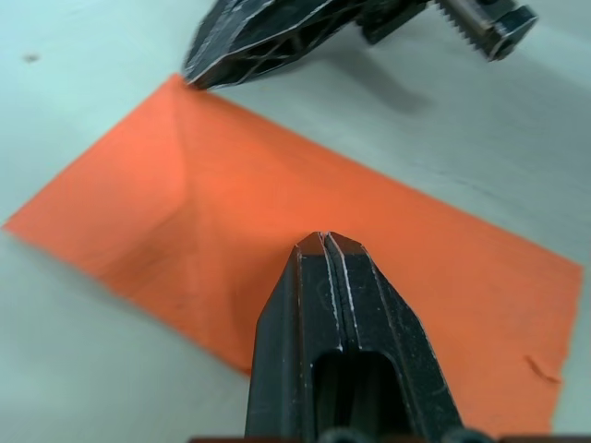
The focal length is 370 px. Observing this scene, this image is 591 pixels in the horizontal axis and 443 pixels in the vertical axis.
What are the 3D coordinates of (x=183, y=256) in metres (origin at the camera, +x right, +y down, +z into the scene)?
(-0.029, 0.009, 0.094)

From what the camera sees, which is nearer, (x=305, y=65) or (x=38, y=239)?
(x=38, y=239)

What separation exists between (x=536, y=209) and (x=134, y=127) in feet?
0.43

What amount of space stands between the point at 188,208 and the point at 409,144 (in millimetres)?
77

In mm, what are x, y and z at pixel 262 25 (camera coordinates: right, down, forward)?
(-10, -59, 109)

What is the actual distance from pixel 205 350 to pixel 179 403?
0.041 feet

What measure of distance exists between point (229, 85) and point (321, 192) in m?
0.05

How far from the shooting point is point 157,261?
0.09m

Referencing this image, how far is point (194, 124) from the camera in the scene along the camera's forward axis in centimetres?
11.6

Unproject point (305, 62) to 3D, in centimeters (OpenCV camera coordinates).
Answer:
(0.4, -6.0, 13.6)

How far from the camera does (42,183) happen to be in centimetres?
9.8

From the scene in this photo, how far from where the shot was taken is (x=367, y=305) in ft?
0.21

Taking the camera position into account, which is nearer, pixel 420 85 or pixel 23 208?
pixel 23 208

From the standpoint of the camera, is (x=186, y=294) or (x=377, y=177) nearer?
(x=186, y=294)

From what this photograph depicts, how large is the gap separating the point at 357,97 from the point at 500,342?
92 mm

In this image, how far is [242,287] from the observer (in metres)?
0.09

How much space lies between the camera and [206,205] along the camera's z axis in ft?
0.33

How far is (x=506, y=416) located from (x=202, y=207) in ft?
0.30

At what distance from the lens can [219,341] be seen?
0.284 ft

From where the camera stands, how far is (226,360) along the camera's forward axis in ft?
0.28

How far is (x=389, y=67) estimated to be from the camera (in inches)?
5.54
